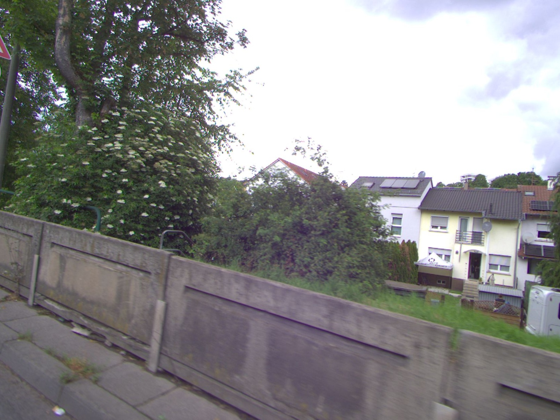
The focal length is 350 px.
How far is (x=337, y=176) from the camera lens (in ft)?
21.2

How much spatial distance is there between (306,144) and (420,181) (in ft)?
96.3

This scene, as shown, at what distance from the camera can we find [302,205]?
23.6ft

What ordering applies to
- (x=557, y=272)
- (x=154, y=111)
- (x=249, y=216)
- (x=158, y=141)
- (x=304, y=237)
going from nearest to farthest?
(x=304, y=237) < (x=249, y=216) < (x=158, y=141) < (x=154, y=111) < (x=557, y=272)

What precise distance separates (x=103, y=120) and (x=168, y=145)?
1.78m

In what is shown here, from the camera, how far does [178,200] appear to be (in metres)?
8.85

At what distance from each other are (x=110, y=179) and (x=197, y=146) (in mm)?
3524

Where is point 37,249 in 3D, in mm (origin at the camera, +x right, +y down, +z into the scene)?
(-2693, 426, 4027)

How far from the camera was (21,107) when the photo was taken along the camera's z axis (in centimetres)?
1941

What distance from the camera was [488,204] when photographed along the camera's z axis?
28354 mm

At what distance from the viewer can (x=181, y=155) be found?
903 centimetres

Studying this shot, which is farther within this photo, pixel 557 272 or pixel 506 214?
pixel 506 214

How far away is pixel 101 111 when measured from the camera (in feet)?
31.5

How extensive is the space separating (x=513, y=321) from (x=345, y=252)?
40.9ft

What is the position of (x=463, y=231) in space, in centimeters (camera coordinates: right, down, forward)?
(1589, 176, 2881)

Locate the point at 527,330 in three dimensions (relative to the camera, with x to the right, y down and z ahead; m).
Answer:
(9.64, 4.50, 12.72)

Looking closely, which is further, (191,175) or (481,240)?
(481,240)

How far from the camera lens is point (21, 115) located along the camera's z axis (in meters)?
19.9

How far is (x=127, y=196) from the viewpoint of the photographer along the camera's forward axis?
891 cm

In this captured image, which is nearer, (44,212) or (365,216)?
(365,216)

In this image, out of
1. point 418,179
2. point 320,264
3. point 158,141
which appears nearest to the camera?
point 320,264

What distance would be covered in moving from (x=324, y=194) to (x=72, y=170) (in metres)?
5.85

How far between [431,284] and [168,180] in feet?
89.2
